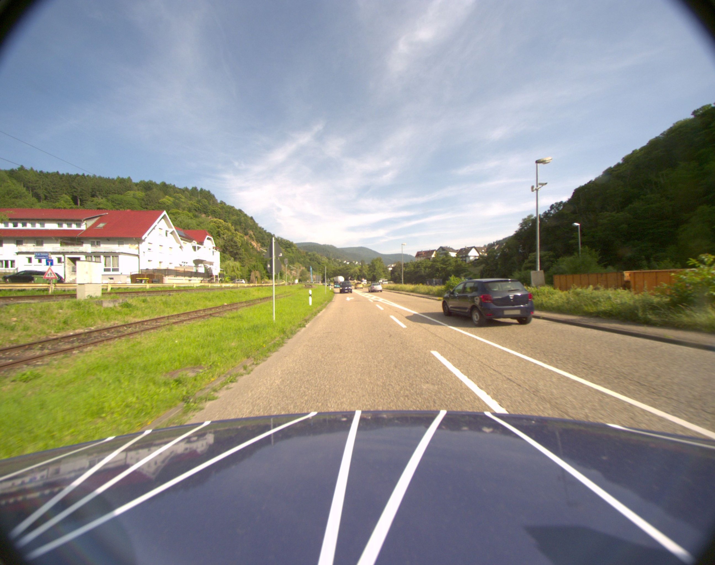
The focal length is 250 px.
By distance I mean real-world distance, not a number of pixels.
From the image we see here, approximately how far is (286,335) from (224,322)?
13.7ft

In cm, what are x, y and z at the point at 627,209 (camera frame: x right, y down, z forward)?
(7456, -2087, 6958)

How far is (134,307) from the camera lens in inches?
471

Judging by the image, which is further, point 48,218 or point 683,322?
point 48,218

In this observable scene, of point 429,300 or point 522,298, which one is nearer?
point 522,298

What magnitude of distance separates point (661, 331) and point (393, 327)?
7.03 metres

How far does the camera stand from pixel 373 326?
9.43 metres

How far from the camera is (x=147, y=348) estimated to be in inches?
264

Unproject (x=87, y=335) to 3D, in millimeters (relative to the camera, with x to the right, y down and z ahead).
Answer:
(-8813, 1626, 8155)

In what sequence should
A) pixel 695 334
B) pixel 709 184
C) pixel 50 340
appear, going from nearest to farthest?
pixel 695 334 → pixel 50 340 → pixel 709 184

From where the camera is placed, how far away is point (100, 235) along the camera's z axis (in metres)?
34.9

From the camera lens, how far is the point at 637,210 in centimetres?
6936

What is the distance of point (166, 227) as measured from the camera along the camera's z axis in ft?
136

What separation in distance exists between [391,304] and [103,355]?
14.9 meters

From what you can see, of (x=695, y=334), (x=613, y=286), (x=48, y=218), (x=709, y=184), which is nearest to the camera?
(x=695, y=334)

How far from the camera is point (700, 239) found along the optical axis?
53.5 metres

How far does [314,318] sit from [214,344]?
576 centimetres

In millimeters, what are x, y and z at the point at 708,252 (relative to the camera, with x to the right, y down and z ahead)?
(73034, -6886, 52396)

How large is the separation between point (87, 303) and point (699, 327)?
65.1 feet

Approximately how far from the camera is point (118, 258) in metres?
33.0

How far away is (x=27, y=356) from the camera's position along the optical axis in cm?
606

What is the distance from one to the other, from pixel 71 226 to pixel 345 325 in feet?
161

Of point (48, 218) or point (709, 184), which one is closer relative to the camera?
point (48, 218)
